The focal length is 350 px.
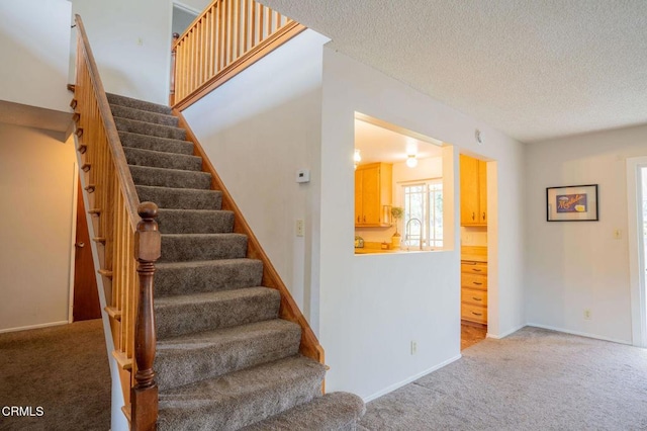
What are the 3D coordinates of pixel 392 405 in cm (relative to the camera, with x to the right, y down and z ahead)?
(50, 137, 252)

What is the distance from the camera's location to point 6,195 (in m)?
4.29

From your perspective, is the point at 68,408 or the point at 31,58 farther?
the point at 31,58

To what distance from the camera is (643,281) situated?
12.7 ft

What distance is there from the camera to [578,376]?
3047 mm

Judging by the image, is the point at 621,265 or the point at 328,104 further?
the point at 621,265

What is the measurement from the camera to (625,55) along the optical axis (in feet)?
7.88

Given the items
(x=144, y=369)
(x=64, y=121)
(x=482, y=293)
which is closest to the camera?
(x=144, y=369)

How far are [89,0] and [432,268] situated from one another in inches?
202

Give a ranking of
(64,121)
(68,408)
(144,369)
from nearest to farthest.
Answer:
(144,369) < (68,408) < (64,121)

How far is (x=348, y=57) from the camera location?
2455 millimetres

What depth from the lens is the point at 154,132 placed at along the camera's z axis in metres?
3.88

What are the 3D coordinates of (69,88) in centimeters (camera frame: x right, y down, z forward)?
(-250, -125, 344)

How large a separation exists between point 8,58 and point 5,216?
2.14 m

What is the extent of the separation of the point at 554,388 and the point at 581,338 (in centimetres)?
181

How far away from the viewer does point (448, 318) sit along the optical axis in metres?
3.34

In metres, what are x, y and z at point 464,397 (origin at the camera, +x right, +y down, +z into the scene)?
(1.07, 1.38, 2.65)

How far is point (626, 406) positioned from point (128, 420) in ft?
10.7

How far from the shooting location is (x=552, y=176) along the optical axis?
181 inches

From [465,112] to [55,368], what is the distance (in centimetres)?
461

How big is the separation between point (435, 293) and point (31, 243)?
489cm

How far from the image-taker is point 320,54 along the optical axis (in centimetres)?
231
